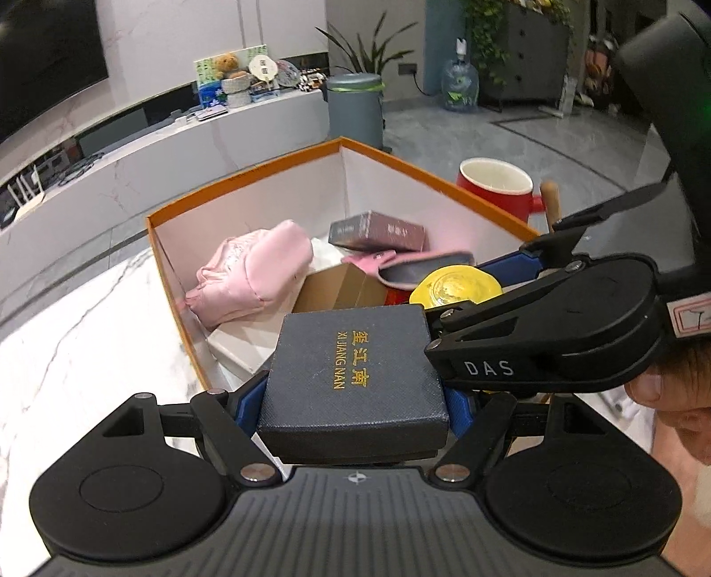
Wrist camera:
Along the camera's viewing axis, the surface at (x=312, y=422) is 10.9 cm out.
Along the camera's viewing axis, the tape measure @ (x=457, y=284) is 17.4 cm out.
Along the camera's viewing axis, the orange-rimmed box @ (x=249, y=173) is 27.7 cm out.
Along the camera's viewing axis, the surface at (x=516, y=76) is 199.0 cm out.
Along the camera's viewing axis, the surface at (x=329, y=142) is 31.2 cm out.
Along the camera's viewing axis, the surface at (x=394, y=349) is 13.0 cm out.
